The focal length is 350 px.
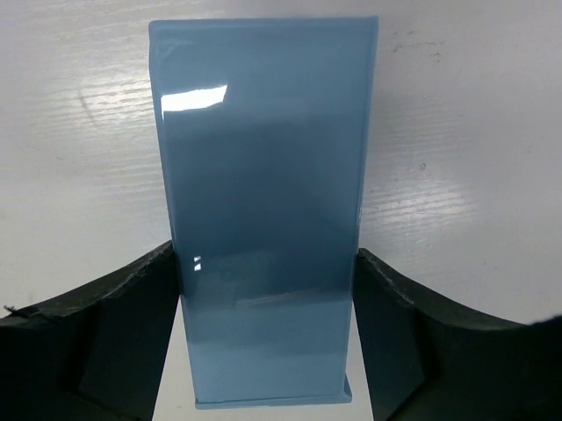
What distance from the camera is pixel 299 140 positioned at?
119 mm

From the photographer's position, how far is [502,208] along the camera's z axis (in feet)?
0.707

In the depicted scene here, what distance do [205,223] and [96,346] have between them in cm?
5.9

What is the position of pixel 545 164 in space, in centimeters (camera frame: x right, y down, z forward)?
(15.9, -3.0, 20.5)

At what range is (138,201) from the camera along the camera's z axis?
0.200m

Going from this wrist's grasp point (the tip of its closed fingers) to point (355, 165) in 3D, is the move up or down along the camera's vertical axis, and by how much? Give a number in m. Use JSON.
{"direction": "up", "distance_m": 0.034}

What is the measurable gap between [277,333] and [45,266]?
161mm

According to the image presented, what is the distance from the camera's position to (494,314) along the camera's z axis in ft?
0.824

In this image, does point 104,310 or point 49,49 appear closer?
point 104,310

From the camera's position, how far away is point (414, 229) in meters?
0.218

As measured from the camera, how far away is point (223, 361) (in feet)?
0.506

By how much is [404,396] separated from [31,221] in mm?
217

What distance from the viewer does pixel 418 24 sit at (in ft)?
0.560

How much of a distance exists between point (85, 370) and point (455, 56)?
20.5 cm

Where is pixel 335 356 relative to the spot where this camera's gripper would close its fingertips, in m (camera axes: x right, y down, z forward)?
(0.031, 0.048, 0.006)

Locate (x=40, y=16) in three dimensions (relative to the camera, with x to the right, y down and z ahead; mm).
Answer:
(-113, -93, 160)

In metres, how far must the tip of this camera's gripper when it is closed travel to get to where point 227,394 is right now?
0.073

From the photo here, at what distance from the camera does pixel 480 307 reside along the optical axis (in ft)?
0.812

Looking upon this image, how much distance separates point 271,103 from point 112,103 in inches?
4.22

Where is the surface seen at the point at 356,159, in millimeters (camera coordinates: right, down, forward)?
(27, -19, 123)

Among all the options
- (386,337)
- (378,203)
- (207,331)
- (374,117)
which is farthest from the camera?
(378,203)

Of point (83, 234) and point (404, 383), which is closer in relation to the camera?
point (404, 383)

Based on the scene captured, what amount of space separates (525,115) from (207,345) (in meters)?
0.208

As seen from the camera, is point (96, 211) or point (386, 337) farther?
point (96, 211)

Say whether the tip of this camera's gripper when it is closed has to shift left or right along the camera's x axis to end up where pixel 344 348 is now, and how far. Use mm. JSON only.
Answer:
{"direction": "right", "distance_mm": 35}

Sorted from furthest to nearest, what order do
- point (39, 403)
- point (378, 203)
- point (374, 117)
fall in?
point (378, 203)
point (374, 117)
point (39, 403)

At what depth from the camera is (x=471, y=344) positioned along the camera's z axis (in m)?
0.055
